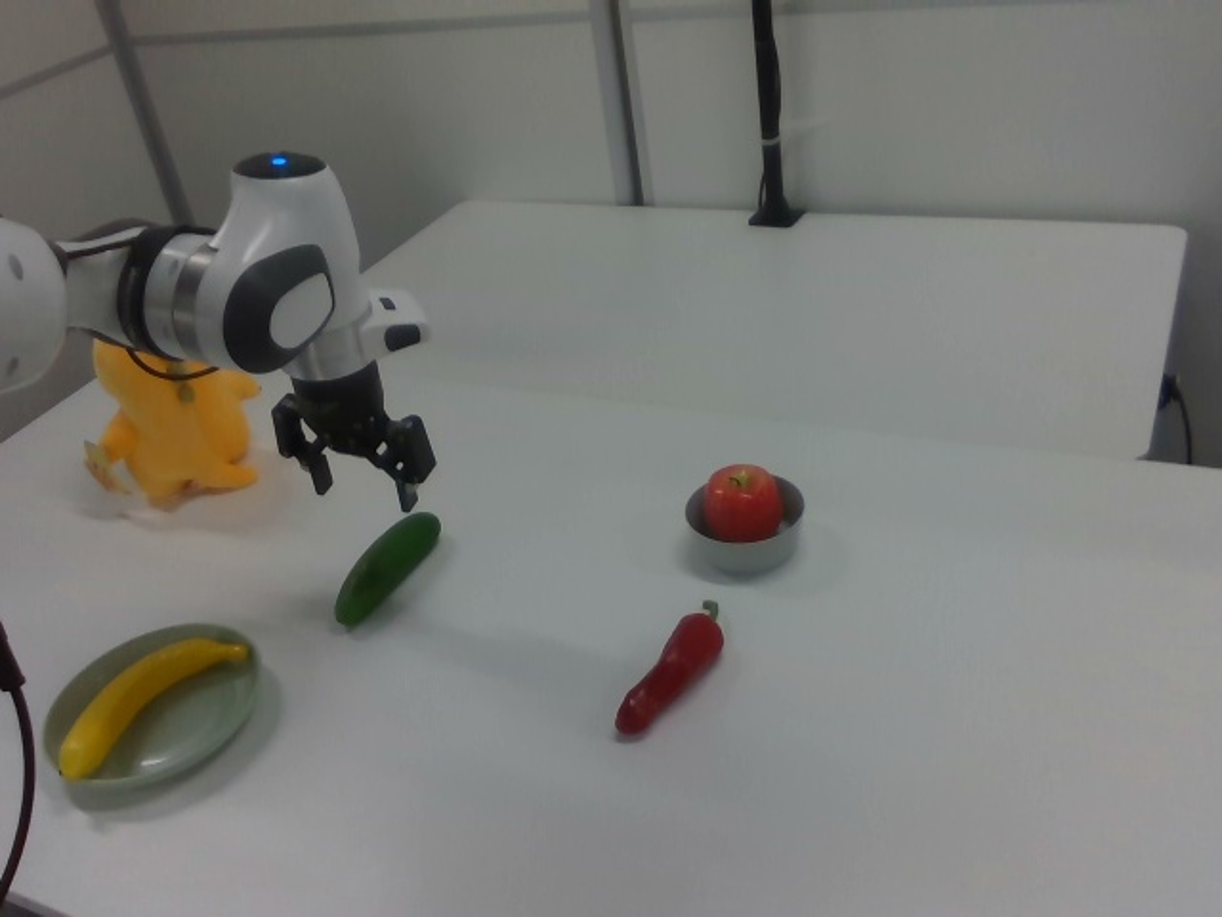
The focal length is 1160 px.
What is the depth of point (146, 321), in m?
0.86
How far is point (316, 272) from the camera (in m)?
0.88
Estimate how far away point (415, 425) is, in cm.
103.8
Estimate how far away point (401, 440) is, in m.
1.03
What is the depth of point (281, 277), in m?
0.85
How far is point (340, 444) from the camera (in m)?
1.06
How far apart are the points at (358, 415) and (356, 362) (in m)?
0.06
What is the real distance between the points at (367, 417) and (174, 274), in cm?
22.7
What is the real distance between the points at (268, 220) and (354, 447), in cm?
25.1
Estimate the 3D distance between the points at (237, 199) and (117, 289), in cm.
11.1
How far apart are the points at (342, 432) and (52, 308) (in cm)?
40.3
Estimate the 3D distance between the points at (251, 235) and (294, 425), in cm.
26.7
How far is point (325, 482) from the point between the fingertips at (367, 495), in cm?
4.5
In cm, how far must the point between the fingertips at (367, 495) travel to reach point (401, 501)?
4.9
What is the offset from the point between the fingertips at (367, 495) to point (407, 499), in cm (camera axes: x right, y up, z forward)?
4.4, -0.3, -2.8
